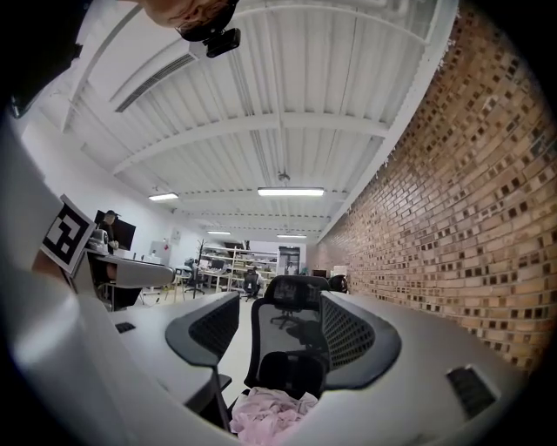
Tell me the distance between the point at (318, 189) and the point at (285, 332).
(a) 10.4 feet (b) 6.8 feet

b

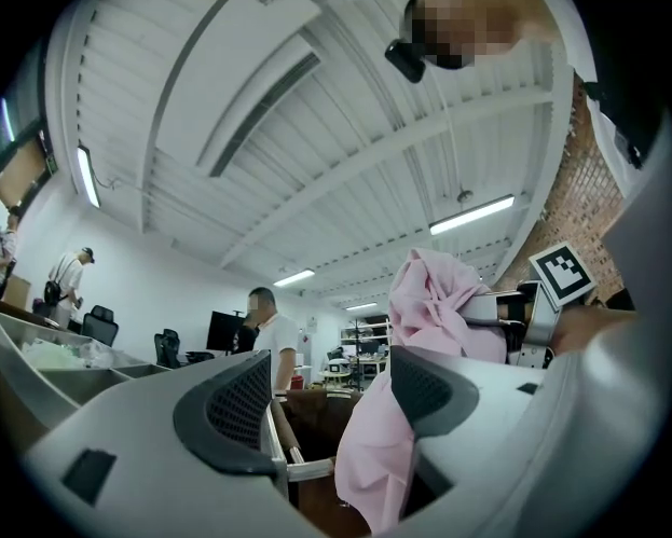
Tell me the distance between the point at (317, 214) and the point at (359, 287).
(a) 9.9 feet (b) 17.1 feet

a

